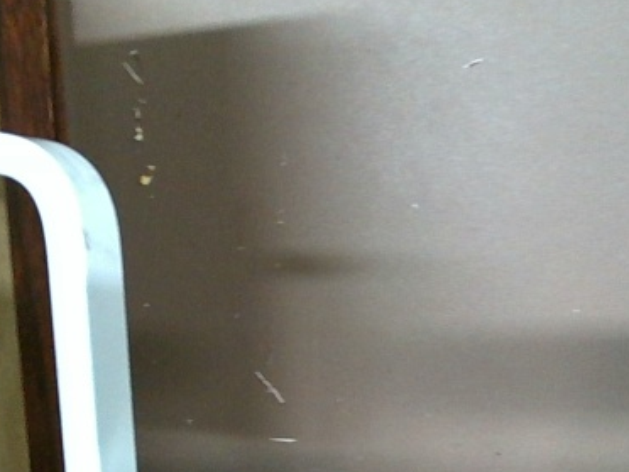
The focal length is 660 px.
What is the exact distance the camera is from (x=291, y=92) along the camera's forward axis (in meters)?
0.262

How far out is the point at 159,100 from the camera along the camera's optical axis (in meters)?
0.280

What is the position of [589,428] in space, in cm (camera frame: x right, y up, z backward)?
(10.2, -7.2, -23.2)

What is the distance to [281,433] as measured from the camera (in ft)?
0.893

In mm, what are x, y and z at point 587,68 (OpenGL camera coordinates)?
(95, 58, -226)

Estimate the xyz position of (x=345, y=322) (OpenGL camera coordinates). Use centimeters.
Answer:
(1.3, -3.5, -26.0)

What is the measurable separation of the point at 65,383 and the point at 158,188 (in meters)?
0.170

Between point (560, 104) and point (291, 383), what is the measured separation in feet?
0.491

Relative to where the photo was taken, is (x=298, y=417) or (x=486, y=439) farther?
(x=298, y=417)

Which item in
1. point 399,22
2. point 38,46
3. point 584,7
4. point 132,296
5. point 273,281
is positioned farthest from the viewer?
point 132,296

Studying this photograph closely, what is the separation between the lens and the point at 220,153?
27.3 cm

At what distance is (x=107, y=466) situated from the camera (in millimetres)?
121

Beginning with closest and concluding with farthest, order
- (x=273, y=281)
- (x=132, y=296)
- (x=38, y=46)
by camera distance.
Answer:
1. (x=38, y=46)
2. (x=273, y=281)
3. (x=132, y=296)

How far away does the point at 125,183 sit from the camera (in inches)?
11.31

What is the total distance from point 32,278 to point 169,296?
0.128m

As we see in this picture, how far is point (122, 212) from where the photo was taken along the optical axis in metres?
0.289

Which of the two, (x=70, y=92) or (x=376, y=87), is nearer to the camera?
(x=376, y=87)

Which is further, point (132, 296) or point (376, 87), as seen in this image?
point (132, 296)

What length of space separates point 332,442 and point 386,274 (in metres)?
0.074

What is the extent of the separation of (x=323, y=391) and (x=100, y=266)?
16.0 centimetres

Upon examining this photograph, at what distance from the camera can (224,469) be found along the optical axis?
282 mm

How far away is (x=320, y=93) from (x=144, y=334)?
128mm

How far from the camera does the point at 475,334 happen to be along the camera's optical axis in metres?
0.244
